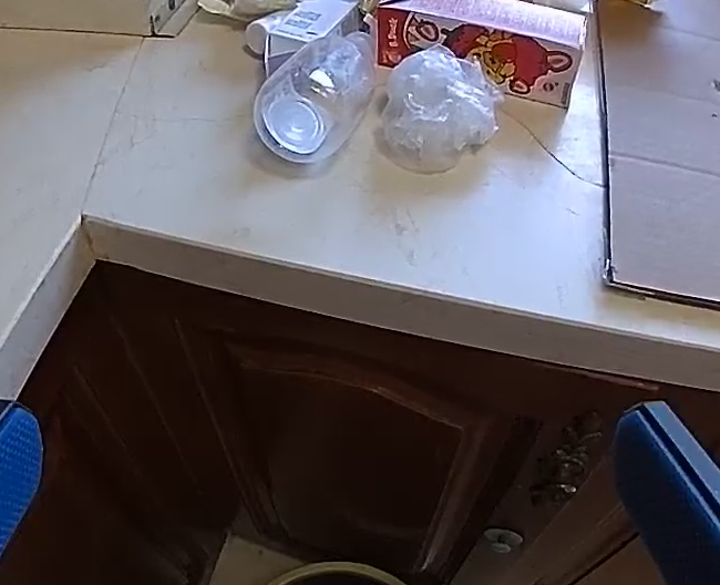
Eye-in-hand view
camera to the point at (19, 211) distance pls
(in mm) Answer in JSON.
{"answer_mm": 369}
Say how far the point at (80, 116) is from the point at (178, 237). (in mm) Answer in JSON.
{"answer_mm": 139}
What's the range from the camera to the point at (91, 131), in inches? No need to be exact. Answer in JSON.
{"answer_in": 16}
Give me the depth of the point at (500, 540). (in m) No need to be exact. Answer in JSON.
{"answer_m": 0.61}
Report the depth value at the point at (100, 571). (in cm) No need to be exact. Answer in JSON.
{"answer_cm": 54}
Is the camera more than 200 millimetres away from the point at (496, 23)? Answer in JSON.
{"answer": true}
